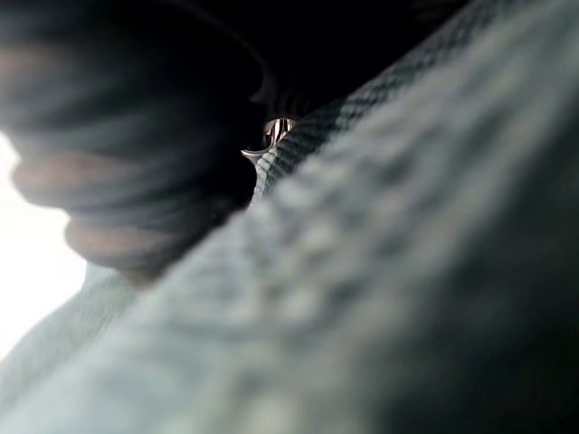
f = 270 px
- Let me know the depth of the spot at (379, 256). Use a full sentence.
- The distance between the lens and the spot at (379, 256) is 7.3 centimeters.
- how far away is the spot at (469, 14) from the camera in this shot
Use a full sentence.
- The depth of the spot at (469, 14) is 7.6 centimeters.
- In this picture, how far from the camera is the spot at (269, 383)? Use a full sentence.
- In camera coordinates, the spot at (269, 383) has a depth of 6.1 centimeters.
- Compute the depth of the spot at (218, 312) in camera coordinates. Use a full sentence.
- Measured from the camera, the spot at (218, 312) is 7.5 centimeters away.
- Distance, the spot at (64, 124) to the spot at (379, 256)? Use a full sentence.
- distance from the spot at (64, 124) to the spot at (379, 256) is roughly 8.1 centimeters
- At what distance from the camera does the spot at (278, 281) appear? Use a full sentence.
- Along the camera's viewing axis, the spot at (278, 281) is 6.7 centimeters out.
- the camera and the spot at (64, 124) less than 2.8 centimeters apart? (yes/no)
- no
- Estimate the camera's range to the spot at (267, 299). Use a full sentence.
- The camera sees the spot at (267, 299) at a depth of 6.6 centimeters.
